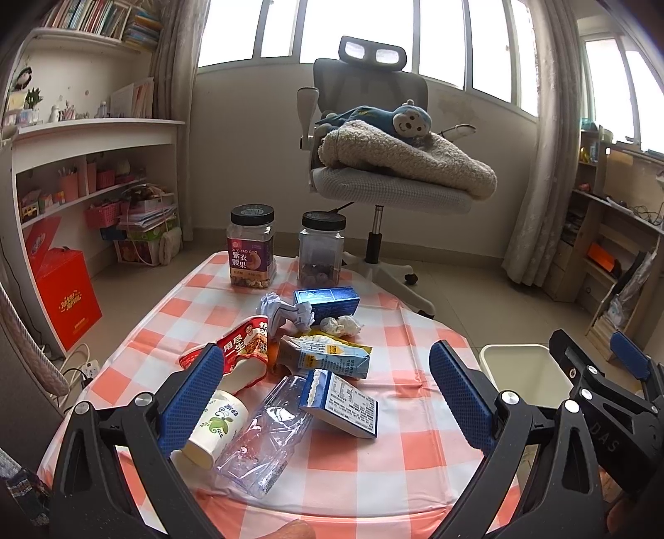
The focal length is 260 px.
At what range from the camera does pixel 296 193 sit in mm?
1326

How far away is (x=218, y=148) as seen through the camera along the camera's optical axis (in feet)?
3.919

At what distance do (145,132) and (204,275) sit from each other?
853mm

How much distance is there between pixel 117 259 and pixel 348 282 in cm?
139.9

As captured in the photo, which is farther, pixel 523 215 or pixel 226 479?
pixel 523 215

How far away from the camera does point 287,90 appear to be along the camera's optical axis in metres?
1.067

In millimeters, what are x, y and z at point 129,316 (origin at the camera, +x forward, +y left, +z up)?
(772, 771, -165)

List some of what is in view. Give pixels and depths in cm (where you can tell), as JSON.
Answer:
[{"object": "red noodle cup", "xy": [240, 353], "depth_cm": 30.9}, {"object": "small blue-and-white carton", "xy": [344, 404], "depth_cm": 26.4}, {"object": "crushed clear bottle", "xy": [265, 440]}, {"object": "paper cup", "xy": [216, 427], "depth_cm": 19.4}, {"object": "flattened drink carton", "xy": [328, 357], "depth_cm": 30.7}, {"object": "tissue wad", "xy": [342, 324], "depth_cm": 42.1}]

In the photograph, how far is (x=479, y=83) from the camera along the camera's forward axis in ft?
3.218

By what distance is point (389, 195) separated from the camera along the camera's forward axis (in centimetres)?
58.0

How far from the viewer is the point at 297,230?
141.6 cm

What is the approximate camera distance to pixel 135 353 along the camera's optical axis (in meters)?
0.323

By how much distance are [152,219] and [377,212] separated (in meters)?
1.045

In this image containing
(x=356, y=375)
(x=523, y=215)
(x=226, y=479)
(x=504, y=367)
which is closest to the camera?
(x=226, y=479)

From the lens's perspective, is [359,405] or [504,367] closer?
[359,405]

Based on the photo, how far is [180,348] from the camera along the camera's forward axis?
0.359 meters

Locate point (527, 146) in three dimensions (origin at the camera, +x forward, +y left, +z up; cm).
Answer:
(109.5, -127.1, 81.0)

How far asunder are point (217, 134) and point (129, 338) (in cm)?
122.5
